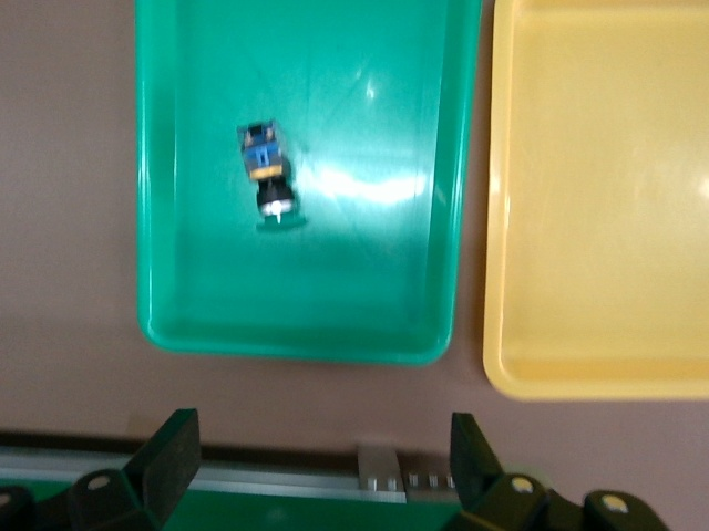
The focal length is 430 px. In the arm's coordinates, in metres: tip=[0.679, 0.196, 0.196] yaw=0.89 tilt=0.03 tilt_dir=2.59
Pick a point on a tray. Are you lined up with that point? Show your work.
Tray: pixel (366, 299)
Where the gripper would land: (343, 317)
Offset right in the picture: about 0.019 m
Offset up in the picture: about 0.014 m
Picture right, in the arm's axes = (cos(yaw), sin(yaw)) = (cos(0.89), sin(0.89)) = (0.629, 0.777)
Picture up, in the arm's axes = (-sin(yaw), cos(yaw)) = (-0.777, 0.629)
Move = offset right * picture right + offset up * picture up = 0.019 * (0.629, 0.777) + 0.014 * (-0.777, 0.629) = (0.001, 0.024) m
New position = tip + move = (0.679, 0.196) + (0.001, 0.024) = (0.680, 0.220) m
Length of the move = sqrt(0.001^2 + 0.024^2) = 0.024 m
Lined up (within 0.02 m)? 0.024 >= 0.02, so no
